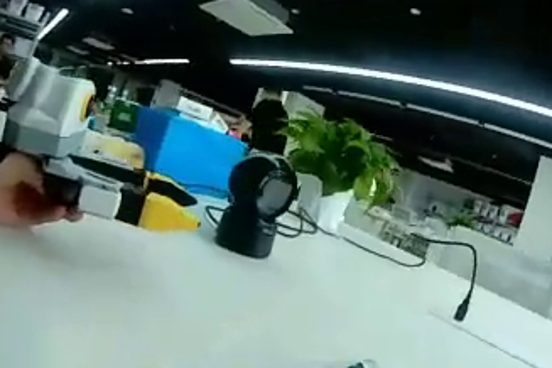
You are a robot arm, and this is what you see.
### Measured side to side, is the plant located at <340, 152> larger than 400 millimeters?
no

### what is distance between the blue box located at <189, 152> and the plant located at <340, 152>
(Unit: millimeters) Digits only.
386

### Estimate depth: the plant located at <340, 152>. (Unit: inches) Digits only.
35.5

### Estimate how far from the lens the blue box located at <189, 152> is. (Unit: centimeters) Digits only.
73.3

